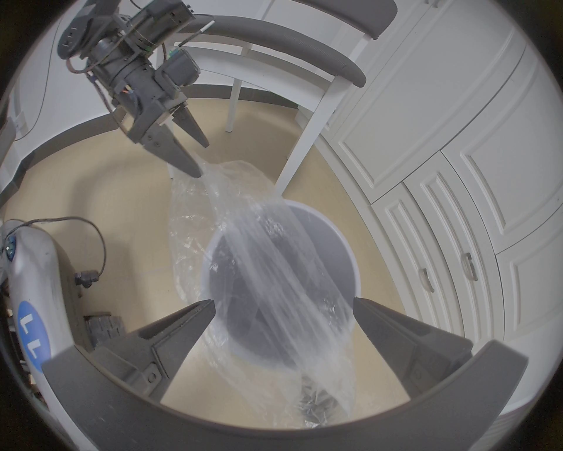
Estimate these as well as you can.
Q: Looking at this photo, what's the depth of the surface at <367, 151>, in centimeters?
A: 57.3 cm
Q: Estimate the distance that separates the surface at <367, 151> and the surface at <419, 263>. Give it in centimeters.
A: 51.7 cm
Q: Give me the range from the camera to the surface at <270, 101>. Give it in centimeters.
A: 93.4 cm
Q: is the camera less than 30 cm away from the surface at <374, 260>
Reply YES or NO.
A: NO
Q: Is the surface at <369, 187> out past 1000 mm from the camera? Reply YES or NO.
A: NO
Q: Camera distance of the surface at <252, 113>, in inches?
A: 31.3 in
